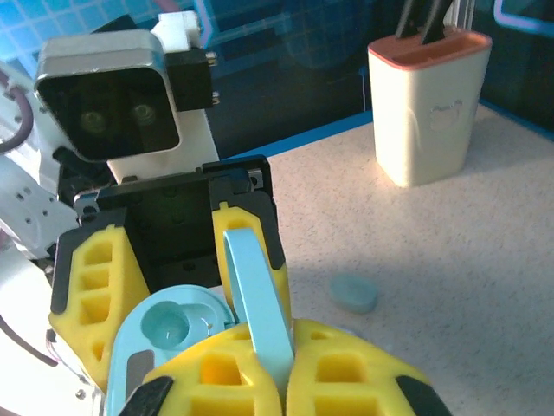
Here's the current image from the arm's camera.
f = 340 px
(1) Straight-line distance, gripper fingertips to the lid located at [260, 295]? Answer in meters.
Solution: About 0.020 meters straight-line.
